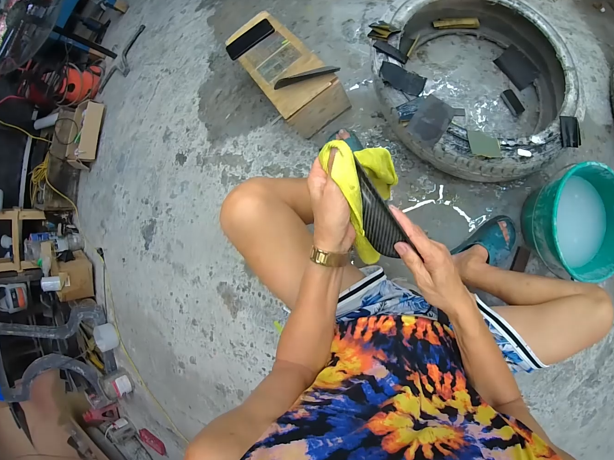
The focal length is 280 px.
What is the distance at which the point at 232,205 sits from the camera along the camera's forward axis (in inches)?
16.68

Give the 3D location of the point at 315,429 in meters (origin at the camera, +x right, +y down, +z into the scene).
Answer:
(0.001, 0.185, 0.215)

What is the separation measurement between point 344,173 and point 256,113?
0.731 m

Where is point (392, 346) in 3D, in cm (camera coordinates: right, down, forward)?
(12.5, 17.6, 38.6)

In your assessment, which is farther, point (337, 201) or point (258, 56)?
point (258, 56)

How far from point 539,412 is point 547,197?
0.784m

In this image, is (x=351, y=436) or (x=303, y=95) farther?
(x=303, y=95)

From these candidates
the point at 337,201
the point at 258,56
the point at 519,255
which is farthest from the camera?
the point at 258,56

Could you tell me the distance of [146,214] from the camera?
110.4 centimetres

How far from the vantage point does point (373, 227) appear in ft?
1.183

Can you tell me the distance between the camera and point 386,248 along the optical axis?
358 millimetres

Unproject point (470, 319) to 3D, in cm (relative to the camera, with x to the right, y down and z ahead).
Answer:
(21.3, 12.2, 31.6)

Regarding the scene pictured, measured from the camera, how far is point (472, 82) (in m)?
0.679

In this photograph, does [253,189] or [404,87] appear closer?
[253,189]

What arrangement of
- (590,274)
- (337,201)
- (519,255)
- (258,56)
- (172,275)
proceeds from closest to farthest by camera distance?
(337,201) → (590,274) → (519,255) → (258,56) → (172,275)

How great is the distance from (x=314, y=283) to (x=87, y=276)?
1.625m

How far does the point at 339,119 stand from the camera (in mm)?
833

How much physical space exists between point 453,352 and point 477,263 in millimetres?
301

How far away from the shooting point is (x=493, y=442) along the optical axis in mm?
172

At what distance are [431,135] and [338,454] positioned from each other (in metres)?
0.570

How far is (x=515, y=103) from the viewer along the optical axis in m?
0.612

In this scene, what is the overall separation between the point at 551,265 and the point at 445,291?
1.462 feet

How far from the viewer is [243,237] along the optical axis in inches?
16.66
